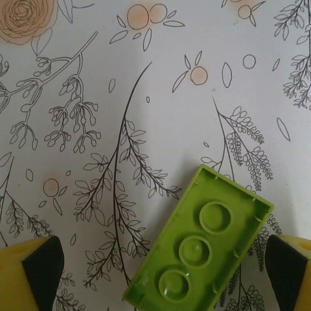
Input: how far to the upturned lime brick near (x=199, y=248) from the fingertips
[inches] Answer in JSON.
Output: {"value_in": 0.7}
